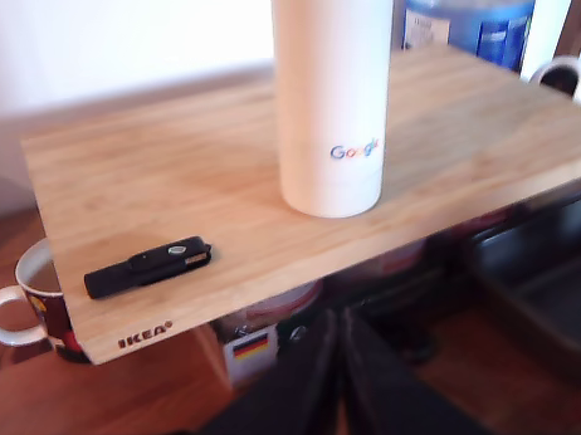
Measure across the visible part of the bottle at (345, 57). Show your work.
True size ~ 6.8 cm
Edges: (276, 57), (389, 57)
Apparent size = 389 - 276 = 113 px
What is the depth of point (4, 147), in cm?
60.1
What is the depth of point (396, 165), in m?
0.44
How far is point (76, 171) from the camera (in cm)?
43.8
